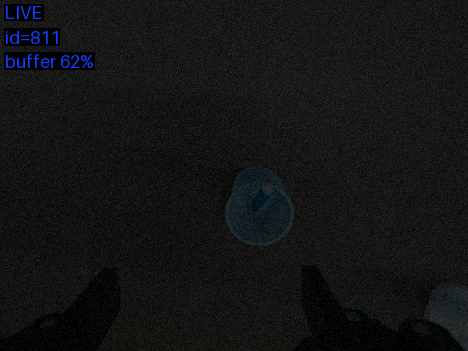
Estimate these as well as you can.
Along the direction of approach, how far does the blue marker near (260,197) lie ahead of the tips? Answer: Looking down the gripper's axis, the fingertips are behind the blue marker near (260,197) by 24.6cm.
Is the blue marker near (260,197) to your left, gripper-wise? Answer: No.
